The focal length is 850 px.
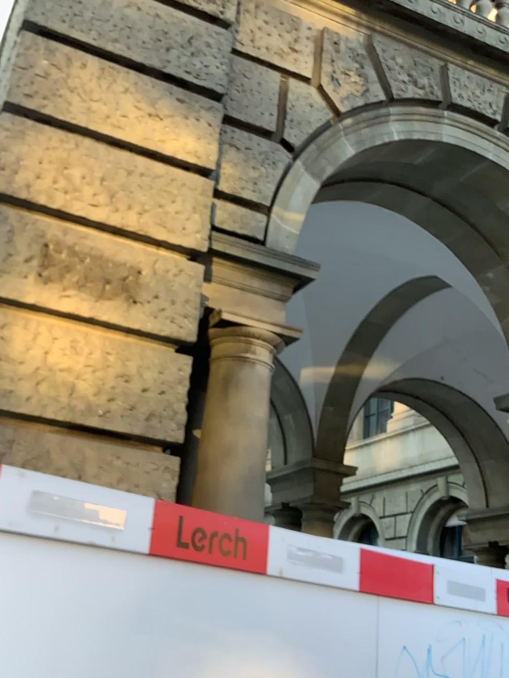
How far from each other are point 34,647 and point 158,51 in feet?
11.4

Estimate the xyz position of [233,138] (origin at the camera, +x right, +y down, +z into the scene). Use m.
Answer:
(-0.12, -1.16, 4.88)

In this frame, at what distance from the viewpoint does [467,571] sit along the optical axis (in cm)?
353

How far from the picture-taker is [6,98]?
421cm

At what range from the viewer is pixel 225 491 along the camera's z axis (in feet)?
14.4

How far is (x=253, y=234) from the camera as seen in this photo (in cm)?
487

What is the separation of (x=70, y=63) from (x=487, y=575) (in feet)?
10.5

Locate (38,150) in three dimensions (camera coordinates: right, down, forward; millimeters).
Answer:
(-1073, -936, 4173)

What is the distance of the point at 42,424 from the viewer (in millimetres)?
3768

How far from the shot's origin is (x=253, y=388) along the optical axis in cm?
465

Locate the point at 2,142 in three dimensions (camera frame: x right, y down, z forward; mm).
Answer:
(-1238, -966, 4126)

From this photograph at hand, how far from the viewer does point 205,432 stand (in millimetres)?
4410

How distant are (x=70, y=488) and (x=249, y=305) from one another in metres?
2.63

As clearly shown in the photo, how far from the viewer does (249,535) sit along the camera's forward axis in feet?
8.90

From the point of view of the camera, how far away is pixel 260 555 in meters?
2.71

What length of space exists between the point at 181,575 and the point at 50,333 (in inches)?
70.7
